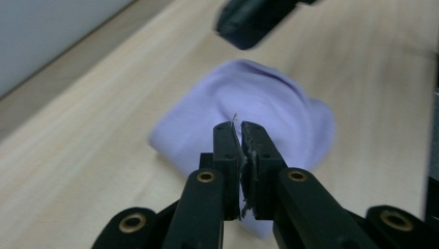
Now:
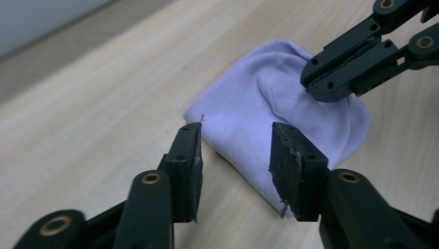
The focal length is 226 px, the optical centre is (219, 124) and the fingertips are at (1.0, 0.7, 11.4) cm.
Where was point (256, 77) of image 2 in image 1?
[216, 97]
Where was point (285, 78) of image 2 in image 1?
[244, 95]
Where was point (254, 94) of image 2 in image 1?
[215, 114]
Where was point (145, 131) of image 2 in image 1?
[111, 169]
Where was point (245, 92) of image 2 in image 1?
[207, 113]
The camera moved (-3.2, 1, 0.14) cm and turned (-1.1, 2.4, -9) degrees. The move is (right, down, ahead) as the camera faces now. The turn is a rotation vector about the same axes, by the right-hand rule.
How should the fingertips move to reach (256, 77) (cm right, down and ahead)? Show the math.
Same point in image 1: (216, 97)
Lens distortion: small
Without the rotation = (216, 97) rotated by (1.1, -2.4, 9) degrees = (211, 92)
Disparity in x = 211 − 256 = -45 px
Pixels from centre = 211 − 219 = -8 px
Depth = (focal length × move right − pixels from centre × move ahead) ÷ disparity = (226 × (-3.2) − (-8) × 0.14) ÷ (-45) = (-723.2 − (-1.12)) ÷ (-45) = -722.08 ÷ (-45) = 16.0 cm
Right of the camera = (x − centre x) × depth ÷ focal length = (256 − 219) × 16.0 ÷ 226 = 2.6 cm
Down from the camera = (y − centre y) × depth ÷ focal length = (77 − 124) × 16.0 ÷ 226 = -3.3 cm
From the fingertips = (right, down, depth) − fingertips = (2.6, -3.3, 16.0) − (1.0, 0.7, 11.4) = (1.6, -4.0, 4.6) cm
Would closing now pinch that exact spot? no
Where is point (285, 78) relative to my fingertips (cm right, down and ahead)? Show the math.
Same point in image 1: (244, 95)
Lens distortion: small
Without the rotation = (244, 95) rotated by (1.1, -2.4, 9) degrees = (239, 94)
Disparity in x = 239 − 285 = -46 px
Pixels from centre = 239 − 219 = 20 px
Depth = (focal length × move right − pixels from centre × move ahead) ÷ disparity = (226 × (-3.2) − 20 × 0.14) ÷ (-46) = (-723.2 − 2.8) ÷ (-46) = -726 ÷ (-46) = 15.8 cm
Right of the camera = (x − centre x) × depth ÷ focal length = (285 − 219) × 15.8 ÷ 226 = 4.6 cm
Down from the camera = (y − centre y) × depth ÷ focal length = (78 − 124) × 15.8 ÷ 226 = -3.2 cm
From the fingertips = (right, down, depth) − fingertips = (4.6, -3.2, 15.8) − (1.0, 0.7, 11.4) = (3.6, -3.9, 4.4) cm
Would closing now pinch that exact spot? no
